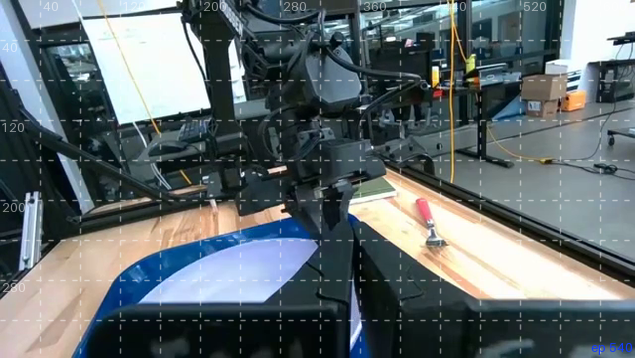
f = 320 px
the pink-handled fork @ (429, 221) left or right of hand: right
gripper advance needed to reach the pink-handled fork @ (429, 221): 35.0 cm
